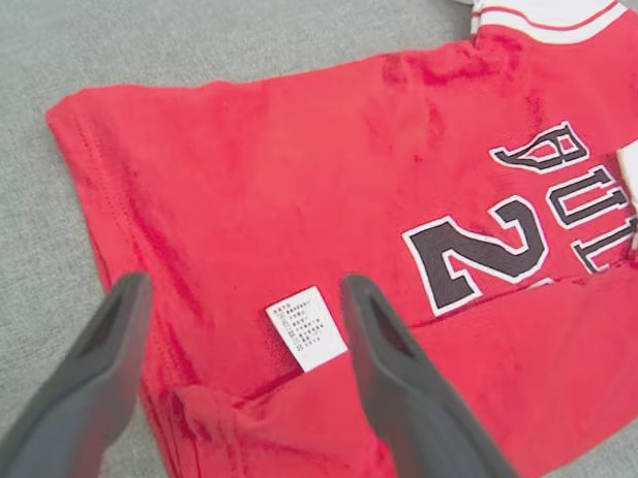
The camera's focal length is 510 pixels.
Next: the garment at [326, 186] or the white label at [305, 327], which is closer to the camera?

The white label

